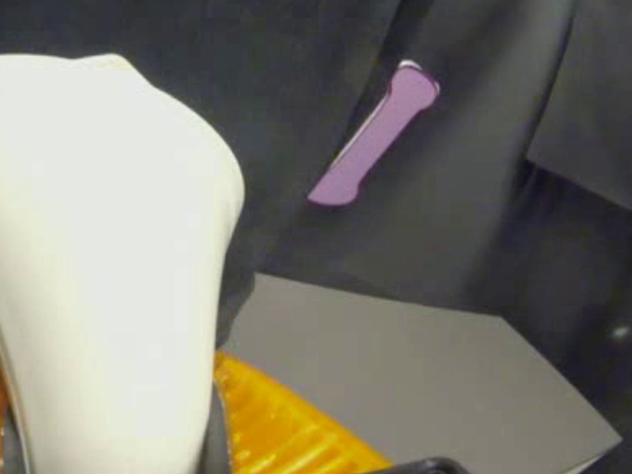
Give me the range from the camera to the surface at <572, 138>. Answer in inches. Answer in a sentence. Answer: The surface at <572, 138> sits about 34.1 inches away.
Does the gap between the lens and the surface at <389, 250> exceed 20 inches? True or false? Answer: True
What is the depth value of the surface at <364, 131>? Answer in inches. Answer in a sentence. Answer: Its depth is about 31.8 inches.
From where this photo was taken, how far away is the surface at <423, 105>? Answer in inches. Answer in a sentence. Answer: That's 33.0 inches.
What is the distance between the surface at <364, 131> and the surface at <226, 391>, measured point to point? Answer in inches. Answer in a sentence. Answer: It's about 28.5 inches.
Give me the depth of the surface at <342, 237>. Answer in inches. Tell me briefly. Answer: About 36.7 inches from the camera.
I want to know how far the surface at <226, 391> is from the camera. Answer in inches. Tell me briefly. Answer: Estimated at 4.9 inches.
